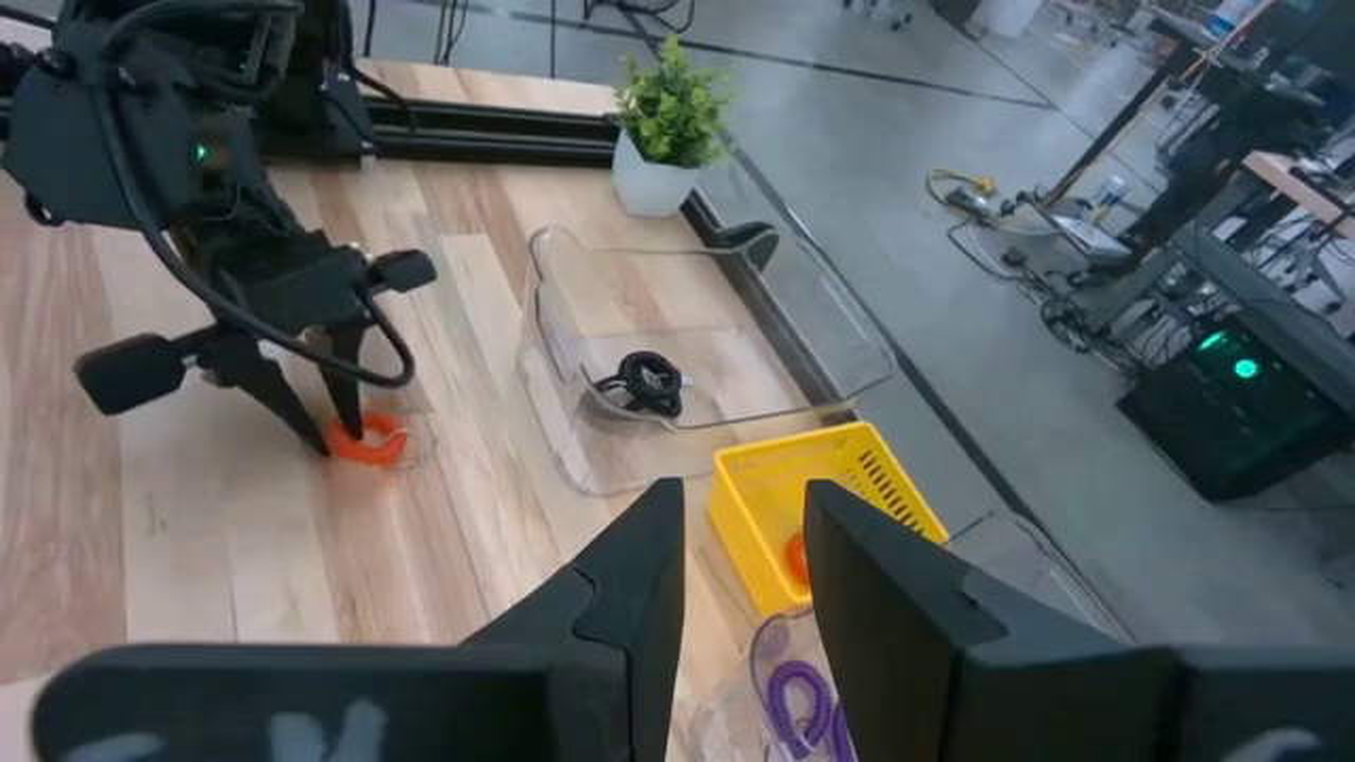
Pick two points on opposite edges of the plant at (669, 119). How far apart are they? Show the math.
Actual size ≈ 10.0 cm
Endpoints: (661, 161), (683, 49)
Size in the image = √((683 − 661)² + (161 − 49)²) = 114 px
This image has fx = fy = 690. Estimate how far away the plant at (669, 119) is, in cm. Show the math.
Depth = focal length × actual size / size in the image = 690 × 10.0 / 114 = 60.5 cm
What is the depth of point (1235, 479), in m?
2.315
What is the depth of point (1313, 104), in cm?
267.3
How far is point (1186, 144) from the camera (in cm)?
311.7
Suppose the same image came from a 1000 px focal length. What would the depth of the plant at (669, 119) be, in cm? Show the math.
Depth = focal length × actual size / size in the image = 1000 × 10.0 / 114 = 87.7 cm
